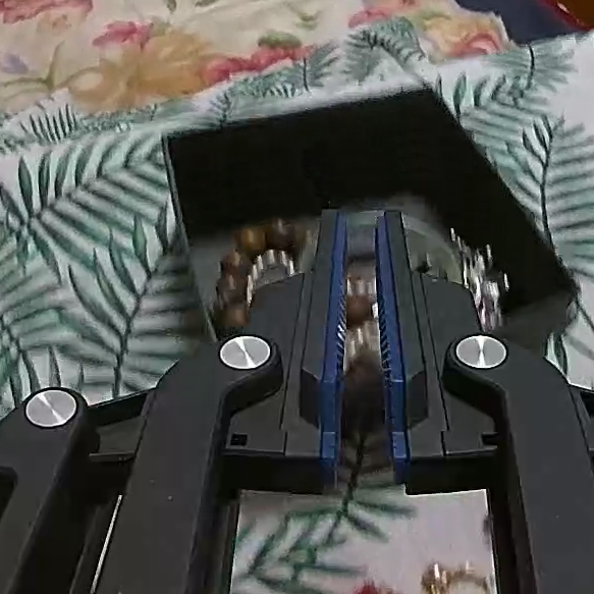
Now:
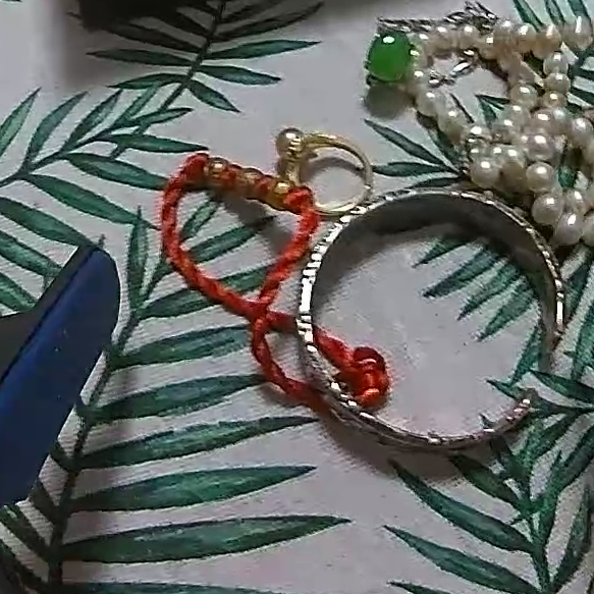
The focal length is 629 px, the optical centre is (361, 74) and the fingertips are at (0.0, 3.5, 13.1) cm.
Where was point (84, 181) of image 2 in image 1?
out of view
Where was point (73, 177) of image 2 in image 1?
[264, 593]
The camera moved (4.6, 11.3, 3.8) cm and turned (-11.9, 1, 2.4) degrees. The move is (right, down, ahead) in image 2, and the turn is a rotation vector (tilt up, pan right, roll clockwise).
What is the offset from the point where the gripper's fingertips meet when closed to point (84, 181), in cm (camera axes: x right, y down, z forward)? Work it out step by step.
Same point in image 1: out of view, so can't triangulate
Depth by eye ≈ 15.0 cm
Right of the camera ≈ -7.2 cm
Down from the camera ≈ 2.8 cm
From the fingertips = (right, down, depth) − fingertips = (-7.2, 2.8, 15.0) − (0.0, 3.5, 13.1) = (-7.2, -0.7, 1.9) cm
Between the fingers? no
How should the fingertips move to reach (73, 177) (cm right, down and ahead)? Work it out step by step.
Same point in image 1: (264, 593)
Lens distortion: too large to triangulate
Depth by eye ≈ 15.0 cm
Right of the camera ≈ -7.5 cm
Down from the camera ≈ 2.7 cm
From the fingertips = (right, down, depth) − fingertips = (-7.5, 2.7, 15.0) − (0.0, 3.5, 13.1) = (-7.5, -0.8, 1.9) cm
Between the fingers? no
